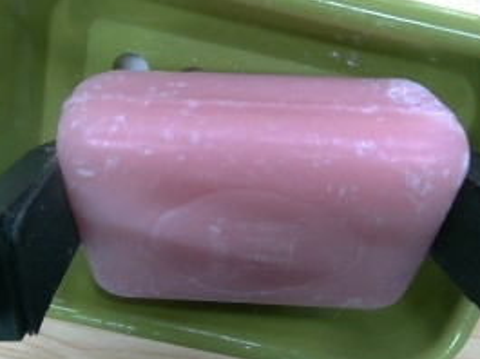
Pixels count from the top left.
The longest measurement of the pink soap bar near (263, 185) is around 7 cm.
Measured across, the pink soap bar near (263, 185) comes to 5 cm.
